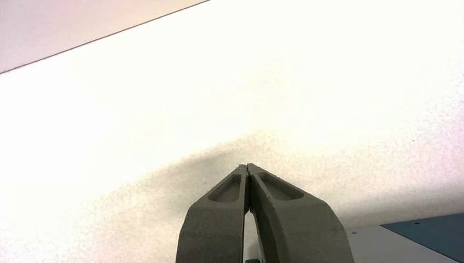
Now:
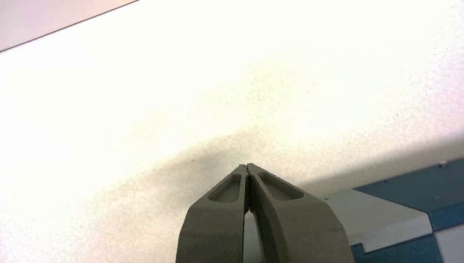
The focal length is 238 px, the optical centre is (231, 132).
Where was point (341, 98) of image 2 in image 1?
[356, 122]
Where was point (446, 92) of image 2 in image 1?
[462, 118]
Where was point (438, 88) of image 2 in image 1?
[454, 114]
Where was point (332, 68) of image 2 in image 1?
[347, 92]
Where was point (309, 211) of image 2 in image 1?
on the gripper
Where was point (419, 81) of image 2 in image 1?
[435, 107]
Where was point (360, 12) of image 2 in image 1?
[376, 38]
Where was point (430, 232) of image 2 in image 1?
out of view
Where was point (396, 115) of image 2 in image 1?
[412, 140]
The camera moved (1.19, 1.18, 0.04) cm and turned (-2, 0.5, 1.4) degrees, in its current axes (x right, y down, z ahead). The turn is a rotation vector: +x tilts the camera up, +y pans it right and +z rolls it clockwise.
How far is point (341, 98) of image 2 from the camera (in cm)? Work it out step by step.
Match in image 1: (356, 122)
Lens distortion: small
With the camera's turn undone = (356, 122) rotated by (2, -0.5, -1.4) degrees = (353, 111)
Parallax in y = 111 - 98 = 13 px
Pixels from centre = 111 - 132 = -21 px
Depth = (focal length × move down - pixels from centre × move ahead) / parallax = (238 × 1.18 - (-21) × 0.04) / 13 = (280.84 - (-0.84)) / 13 = 281.68 / 13 = 21.7 cm
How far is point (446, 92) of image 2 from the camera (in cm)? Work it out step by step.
Match in image 1: (462, 118)
Lens distortion: small
With the camera's turn undone = (462, 118) rotated by (2, -0.5, -1.4) degrees = (458, 104)
Parallax in x = 458 - 446 = 12 px
Pixels from centre = 458 - 231 = 227 px
Depth = (focal length × move right - pixels from centre × move ahead) / parallax = (238 × 1.19 - 227 × 0.04) / 12 = (283.22 - 9.08) / 12 = 274.14 / 12 = 22.8 cm
